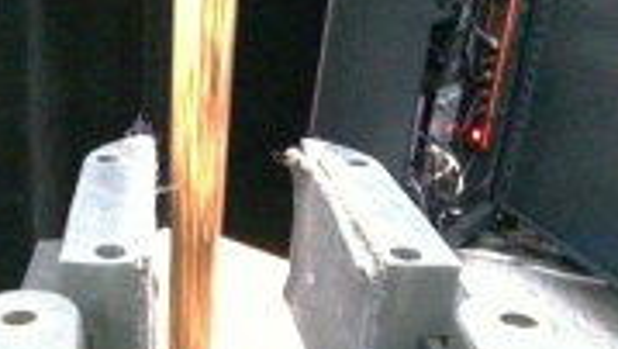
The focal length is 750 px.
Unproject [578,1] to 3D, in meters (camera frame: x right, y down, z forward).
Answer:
(0.594, -0.391, 1.847)

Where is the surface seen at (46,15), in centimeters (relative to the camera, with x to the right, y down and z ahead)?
(-44.4, -27.1, 121.8)

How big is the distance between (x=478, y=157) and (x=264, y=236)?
694 millimetres

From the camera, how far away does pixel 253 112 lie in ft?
5.109

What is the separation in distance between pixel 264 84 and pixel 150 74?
0.757 feet

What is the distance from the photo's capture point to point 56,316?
0.223 feet

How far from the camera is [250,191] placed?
1624 millimetres

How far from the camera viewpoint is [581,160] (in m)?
1.858

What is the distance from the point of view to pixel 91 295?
0.239ft

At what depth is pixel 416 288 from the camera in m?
0.079

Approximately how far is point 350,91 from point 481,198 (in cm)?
64.9

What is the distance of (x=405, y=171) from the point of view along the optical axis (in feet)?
5.521

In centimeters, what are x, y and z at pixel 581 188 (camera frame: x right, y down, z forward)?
(60.7, 3.2, 186.4)

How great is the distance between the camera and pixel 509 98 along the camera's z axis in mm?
2041

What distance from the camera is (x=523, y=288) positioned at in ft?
6.357
